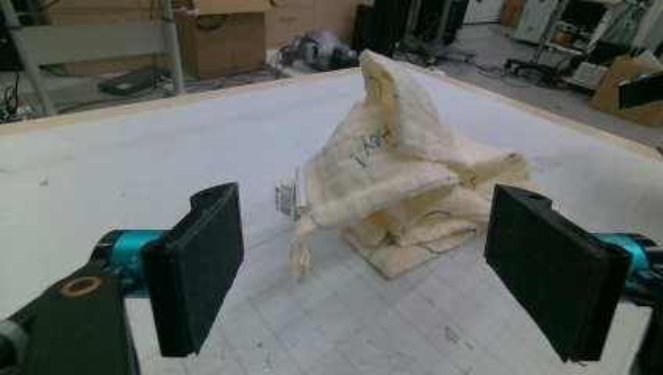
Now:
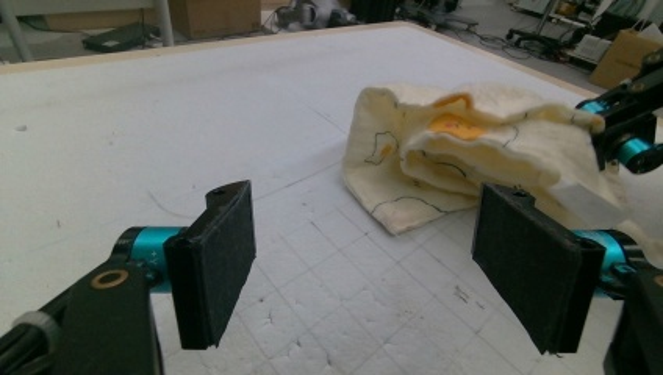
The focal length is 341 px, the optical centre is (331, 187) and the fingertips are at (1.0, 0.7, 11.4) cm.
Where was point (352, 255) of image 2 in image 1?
[346, 298]
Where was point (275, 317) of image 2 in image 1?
[273, 362]
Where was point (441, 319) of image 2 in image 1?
[432, 361]
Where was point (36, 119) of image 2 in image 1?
[57, 173]
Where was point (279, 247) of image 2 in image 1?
[277, 292]
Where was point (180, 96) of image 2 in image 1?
[188, 145]
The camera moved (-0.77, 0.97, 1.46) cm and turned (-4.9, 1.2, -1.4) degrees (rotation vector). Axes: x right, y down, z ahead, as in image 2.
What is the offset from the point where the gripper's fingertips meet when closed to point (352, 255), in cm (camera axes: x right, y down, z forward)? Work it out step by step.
Match in image 1: (346, 298)
Lens distortion: small
Corrected for the turn = (346, 298) rotated by (4.9, -1.2, 1.4) degrees = (336, 267)
Parallax in x = 336 − 352 = -16 px
Pixels from centre = 336 − 331 = 5 px
Depth = (focal length × move right − pixels from centre × move ahead) / parallax = (341 × (-0.77) − 5 × 1.46) / (-16) = (-262.57 − 7.3) / (-16) = -269.87 / (-16) = 16.9 cm
Right of the camera = (x − centre x) × depth / focal length = (352 − 331) × 16.9 / 341 = 1.0 cm
Down from the camera = (y − centre y) × depth / focal length = (255 − 187) × 16.9 / 341 = 3.4 cm
From the fingertips = (right, down, depth) − fingertips = (1.0, 3.4, 16.9) − (1.0, 0.7, 11.4) = (0.0, 2.7, 5.5) cm
Between the fingers? no
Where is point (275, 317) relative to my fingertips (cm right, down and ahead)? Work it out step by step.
Match in image 1: (273, 362)
Lens distortion: small
Corrected for the turn = (273, 362) rotated by (4.9, -1.2, 1.4) degrees = (264, 326)
Parallax in x = 264 − 275 = -11 px
Pixels from centre = 264 − 331 = -67 px
Depth = (focal length × move right − pixels from centre × move ahead) / parallax = (341 × (-0.77) − (-67) × 1.46) / (-11) = (-262.57 − (-97.82)) / (-11) = -164.75 / (-11) = 15.0 cm
Right of the camera = (x − centre x) × depth / focal length = (275 − 331) × 15.0 / 341 = -2.5 cm
Down from the camera = (y − centre y) × depth / focal length = (317 − 187) × 15.0 / 341 = 5.7 cm
From the fingertips = (right, down, depth) − fingertips = (-2.5, 5.7, 15.0) − (1.0, 0.7, 11.4) = (-3.5, 5.0, 3.6) cm
Between the fingers? no
